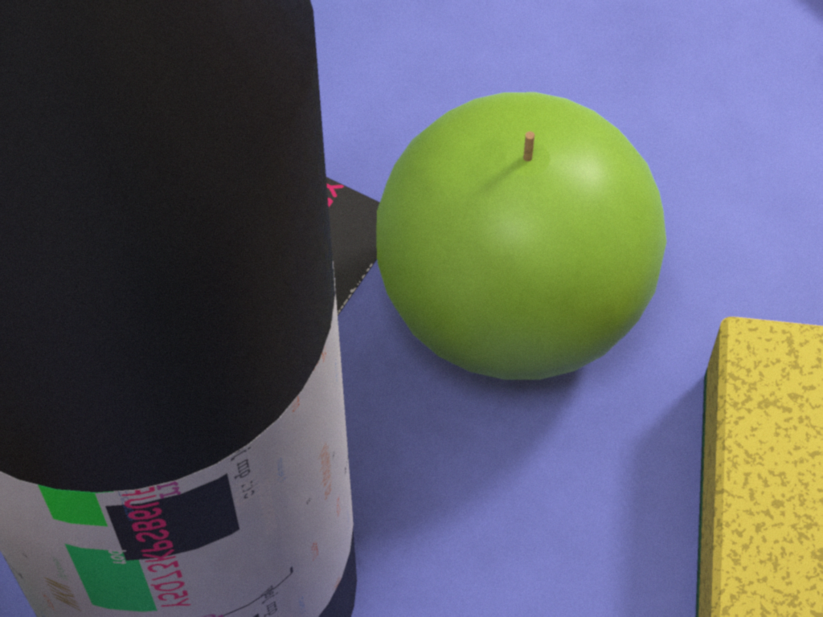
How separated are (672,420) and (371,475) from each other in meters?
0.091

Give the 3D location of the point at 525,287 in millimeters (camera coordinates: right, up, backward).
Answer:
(30, 6, -445)

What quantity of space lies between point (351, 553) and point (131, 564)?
0.104 m

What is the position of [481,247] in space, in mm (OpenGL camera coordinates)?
(19, 16, -445)

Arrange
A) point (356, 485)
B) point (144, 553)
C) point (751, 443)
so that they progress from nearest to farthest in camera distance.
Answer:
point (144, 553)
point (751, 443)
point (356, 485)

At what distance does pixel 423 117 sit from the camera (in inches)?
21.83

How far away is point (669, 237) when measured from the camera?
53.0cm

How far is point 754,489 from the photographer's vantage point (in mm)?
447

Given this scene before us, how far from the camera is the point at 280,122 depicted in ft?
0.853

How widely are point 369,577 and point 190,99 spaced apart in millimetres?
250

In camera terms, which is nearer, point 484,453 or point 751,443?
point 751,443

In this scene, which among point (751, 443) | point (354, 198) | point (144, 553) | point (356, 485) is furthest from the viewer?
point (354, 198)

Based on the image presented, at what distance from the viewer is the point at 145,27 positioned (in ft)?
0.777

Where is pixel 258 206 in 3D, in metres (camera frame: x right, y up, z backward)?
(-0.024, 0.016, -0.264)

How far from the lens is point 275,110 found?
25.9 centimetres

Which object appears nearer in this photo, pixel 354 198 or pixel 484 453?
pixel 484 453

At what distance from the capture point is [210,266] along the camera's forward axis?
10.40 inches

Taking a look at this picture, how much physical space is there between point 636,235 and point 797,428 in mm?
69

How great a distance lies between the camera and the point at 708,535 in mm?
453

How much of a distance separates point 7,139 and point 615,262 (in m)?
0.242

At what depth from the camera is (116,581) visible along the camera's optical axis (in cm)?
35.3

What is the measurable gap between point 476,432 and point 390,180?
0.080m

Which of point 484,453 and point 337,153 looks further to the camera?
point 337,153
